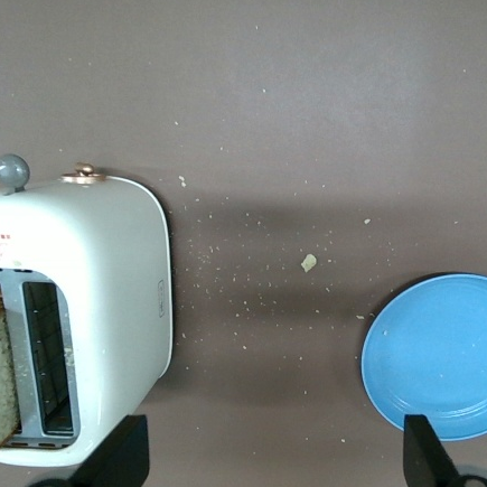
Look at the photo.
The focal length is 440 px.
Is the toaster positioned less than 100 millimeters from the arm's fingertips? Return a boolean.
False
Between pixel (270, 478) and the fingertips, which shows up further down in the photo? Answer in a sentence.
Pixel (270, 478) is further down in the photo.
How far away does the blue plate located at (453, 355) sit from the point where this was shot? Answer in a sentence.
The camera is separated from the blue plate by 482 millimeters.
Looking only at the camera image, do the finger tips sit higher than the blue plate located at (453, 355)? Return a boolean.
False.
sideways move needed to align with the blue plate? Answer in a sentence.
Measured sideways from the fingers, the position of the blue plate is 176 millimeters right.
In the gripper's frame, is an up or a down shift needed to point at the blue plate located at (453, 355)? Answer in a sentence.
In the gripper's own frame, pointing straight at the blue plate located at (453, 355) requires the gripper to move down.
